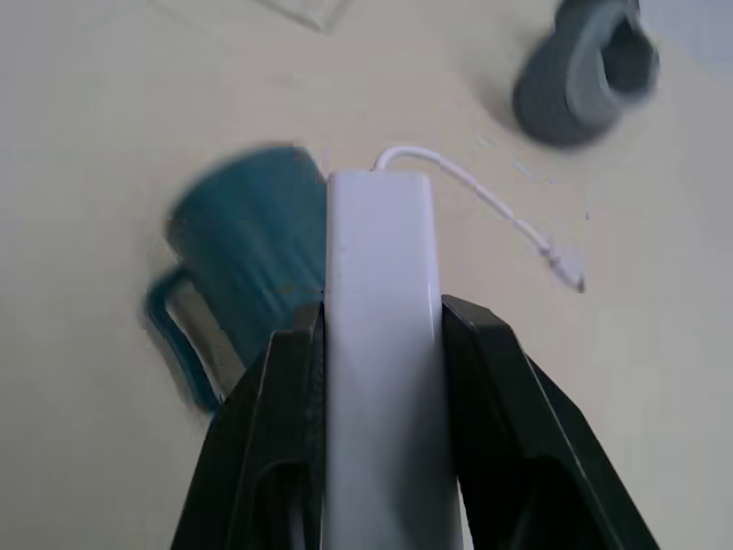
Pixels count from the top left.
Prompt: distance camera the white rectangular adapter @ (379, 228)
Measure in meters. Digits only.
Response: 0.093

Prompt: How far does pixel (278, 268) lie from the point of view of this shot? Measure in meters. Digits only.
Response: 0.175

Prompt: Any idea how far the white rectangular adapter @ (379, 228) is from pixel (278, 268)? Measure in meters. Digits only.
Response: 0.089

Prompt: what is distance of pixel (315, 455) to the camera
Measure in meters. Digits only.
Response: 0.062

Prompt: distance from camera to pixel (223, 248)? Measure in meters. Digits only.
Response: 0.182

